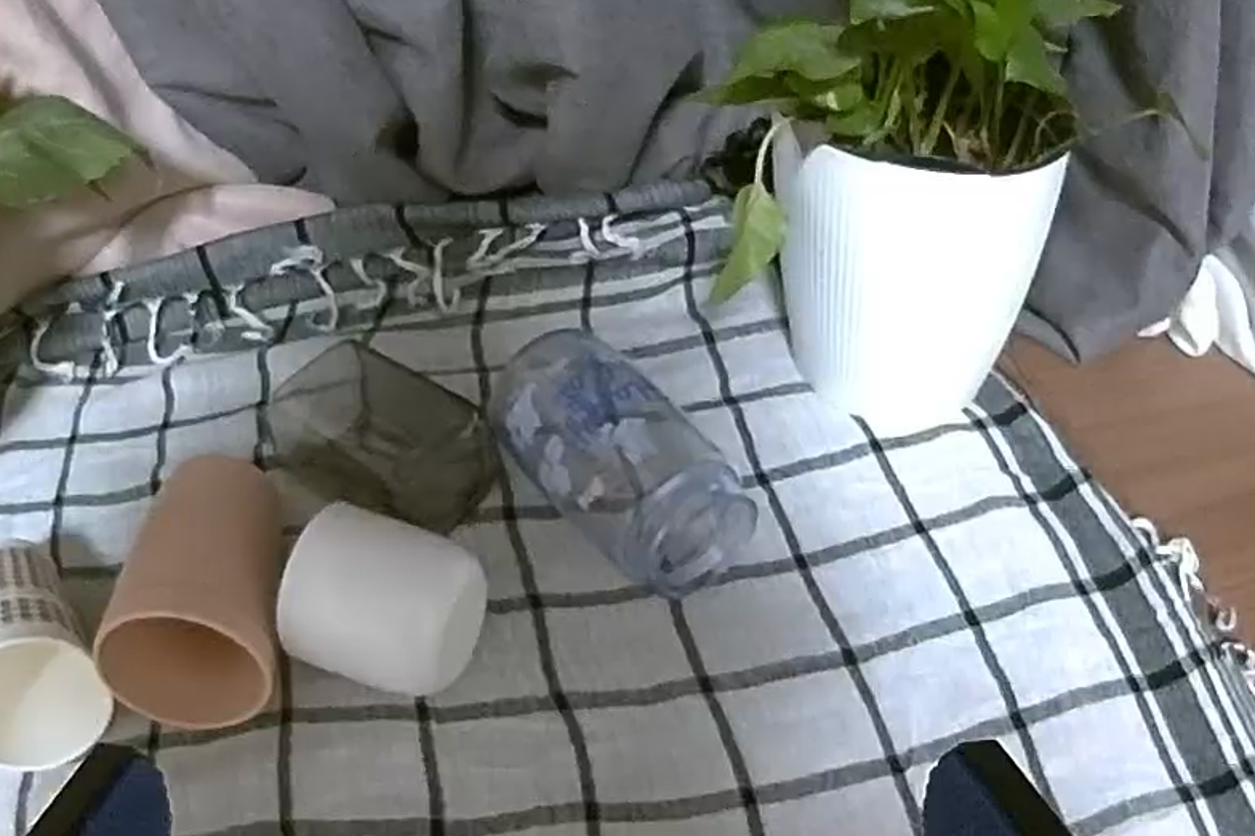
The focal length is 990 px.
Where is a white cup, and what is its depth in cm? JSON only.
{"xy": [381, 594], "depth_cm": 37.0}
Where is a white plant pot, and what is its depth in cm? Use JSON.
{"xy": [913, 290], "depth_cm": 41.0}
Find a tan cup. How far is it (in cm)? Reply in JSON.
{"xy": [196, 606], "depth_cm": 35.7}
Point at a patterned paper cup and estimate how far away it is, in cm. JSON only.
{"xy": [23, 649], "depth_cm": 35.6}
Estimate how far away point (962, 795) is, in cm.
9.5
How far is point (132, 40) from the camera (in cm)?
52.7
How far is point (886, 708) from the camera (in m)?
0.37
